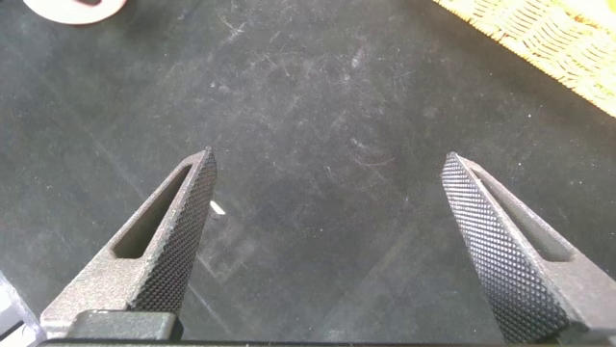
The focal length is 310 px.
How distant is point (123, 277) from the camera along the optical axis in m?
0.075

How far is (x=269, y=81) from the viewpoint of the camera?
0.291m

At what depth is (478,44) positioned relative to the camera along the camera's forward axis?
0.874 ft

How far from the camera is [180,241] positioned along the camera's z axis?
3.76 inches

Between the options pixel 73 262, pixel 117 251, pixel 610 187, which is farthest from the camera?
pixel 73 262

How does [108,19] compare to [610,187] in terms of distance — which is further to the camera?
[108,19]

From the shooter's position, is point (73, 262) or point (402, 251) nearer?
point (402, 251)

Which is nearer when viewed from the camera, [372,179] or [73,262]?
[372,179]

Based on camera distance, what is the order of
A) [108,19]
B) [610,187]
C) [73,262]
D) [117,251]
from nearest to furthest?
[117,251]
[610,187]
[73,262]
[108,19]

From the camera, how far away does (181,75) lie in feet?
1.003

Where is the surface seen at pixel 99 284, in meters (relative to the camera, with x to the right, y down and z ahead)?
(-0.049, 0.025, 0.073)

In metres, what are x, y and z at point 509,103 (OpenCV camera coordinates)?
(0.167, -0.060, 0.255)

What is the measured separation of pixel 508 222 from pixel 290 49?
9.94 inches

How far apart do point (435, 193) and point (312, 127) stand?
0.117 meters

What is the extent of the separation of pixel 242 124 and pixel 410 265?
18.9 centimetres

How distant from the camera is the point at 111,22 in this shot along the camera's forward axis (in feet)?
1.077

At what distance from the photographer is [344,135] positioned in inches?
10.71

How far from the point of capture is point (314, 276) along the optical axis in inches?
10.13

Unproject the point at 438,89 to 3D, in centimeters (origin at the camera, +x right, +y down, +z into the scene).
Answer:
(11.3, -7.5, 26.6)

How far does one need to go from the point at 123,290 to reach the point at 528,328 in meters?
0.100

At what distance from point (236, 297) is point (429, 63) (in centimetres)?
26.1

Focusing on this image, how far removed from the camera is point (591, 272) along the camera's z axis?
0.252 ft

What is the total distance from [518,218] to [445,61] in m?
0.214
